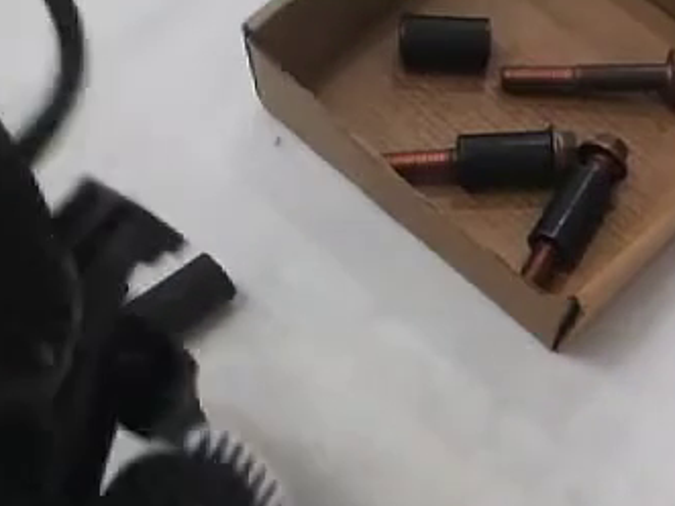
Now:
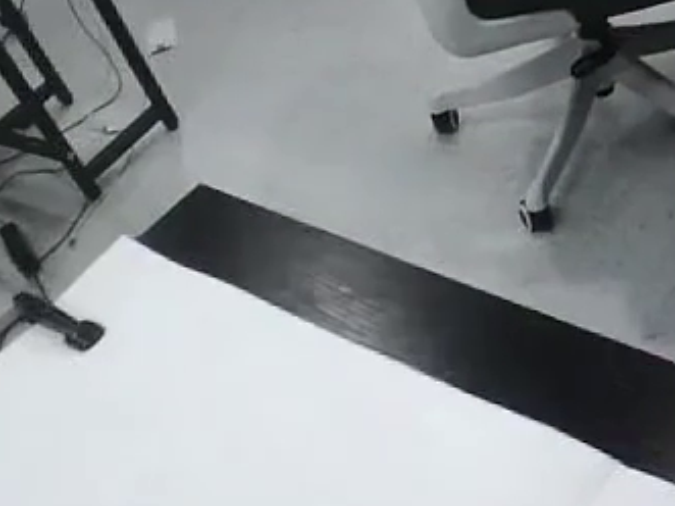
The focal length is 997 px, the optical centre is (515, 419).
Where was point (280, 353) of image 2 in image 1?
out of view
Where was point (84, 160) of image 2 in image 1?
out of view
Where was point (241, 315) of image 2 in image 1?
out of view
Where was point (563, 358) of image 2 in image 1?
out of view
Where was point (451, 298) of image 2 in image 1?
out of view
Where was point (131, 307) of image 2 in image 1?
out of view
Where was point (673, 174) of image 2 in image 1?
out of view
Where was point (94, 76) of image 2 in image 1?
out of view
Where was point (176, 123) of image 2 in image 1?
out of view
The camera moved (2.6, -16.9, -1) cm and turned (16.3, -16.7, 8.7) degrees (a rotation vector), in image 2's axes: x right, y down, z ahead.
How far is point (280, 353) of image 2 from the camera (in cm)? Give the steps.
Match in image 1: out of view, so can't triangulate
Estimated depth ≈ 61.0 cm
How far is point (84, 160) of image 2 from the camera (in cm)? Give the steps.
Match in image 1: out of view, so can't triangulate
Estimated depth ≈ 213.2 cm
